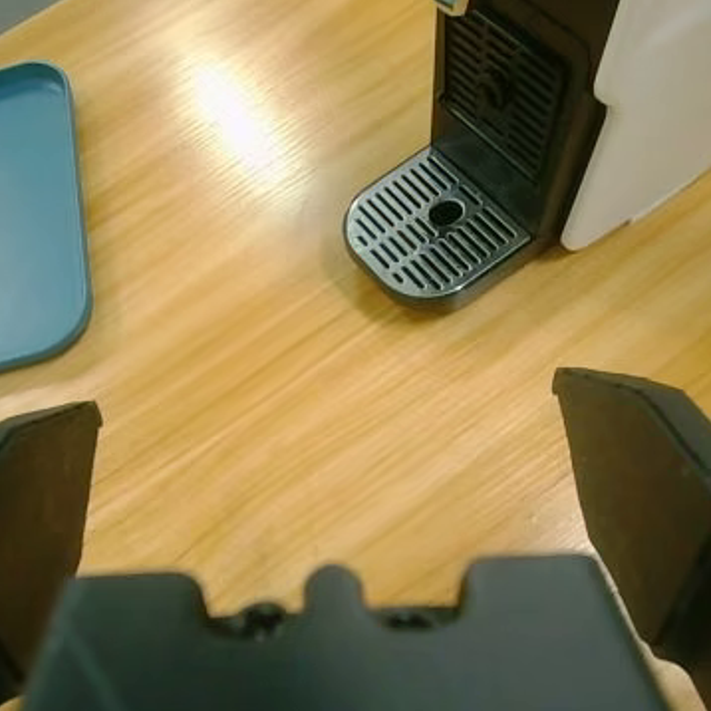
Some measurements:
Should the operator aim the camera further right or left to frame the coffee machine at (610, 58) in the middle?
=> right
With columns numbered from the left edge, is the column shift that would bring the coffee machine at (610, 58) to the centre positive or negative?
=> negative
